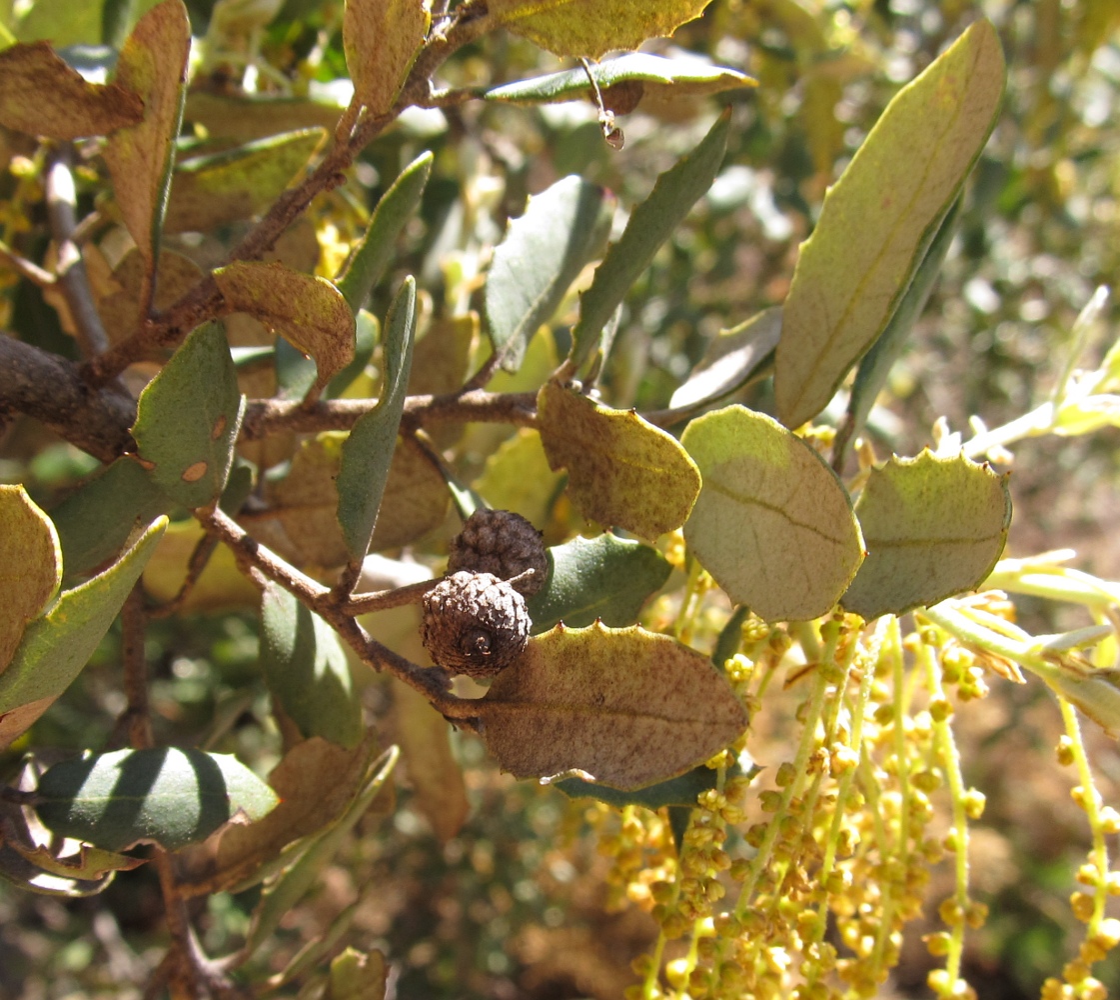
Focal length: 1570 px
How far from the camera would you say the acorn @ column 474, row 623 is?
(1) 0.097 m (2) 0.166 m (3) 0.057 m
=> (2)
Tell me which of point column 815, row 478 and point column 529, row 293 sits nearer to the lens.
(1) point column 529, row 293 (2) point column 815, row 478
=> (2)
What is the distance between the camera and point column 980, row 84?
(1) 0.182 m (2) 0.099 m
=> (1)
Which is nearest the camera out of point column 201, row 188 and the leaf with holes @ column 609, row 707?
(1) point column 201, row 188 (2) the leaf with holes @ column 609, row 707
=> (2)
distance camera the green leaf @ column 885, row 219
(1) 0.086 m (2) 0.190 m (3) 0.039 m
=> (2)
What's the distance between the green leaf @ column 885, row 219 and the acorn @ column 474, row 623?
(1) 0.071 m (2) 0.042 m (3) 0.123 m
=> (1)
